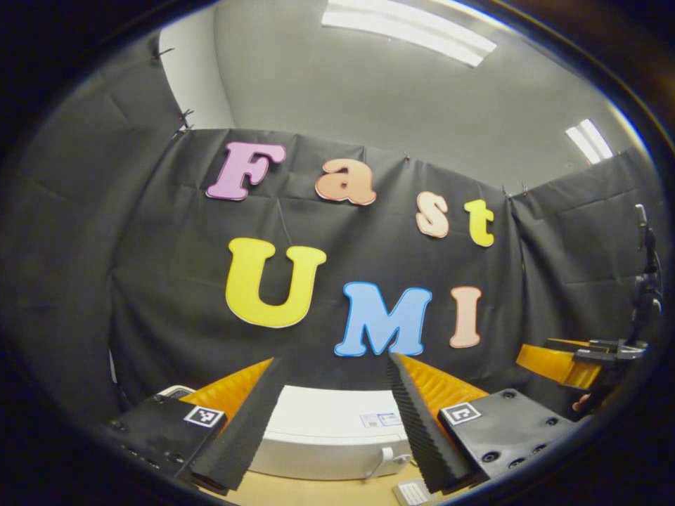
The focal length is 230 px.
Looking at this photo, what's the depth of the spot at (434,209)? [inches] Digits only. 38.0
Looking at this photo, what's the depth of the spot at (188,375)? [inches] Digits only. 22.1
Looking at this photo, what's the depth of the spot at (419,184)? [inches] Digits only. 39.2
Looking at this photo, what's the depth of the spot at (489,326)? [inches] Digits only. 32.2
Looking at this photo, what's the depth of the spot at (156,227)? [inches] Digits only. 26.7
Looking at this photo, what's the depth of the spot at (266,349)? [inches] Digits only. 26.3
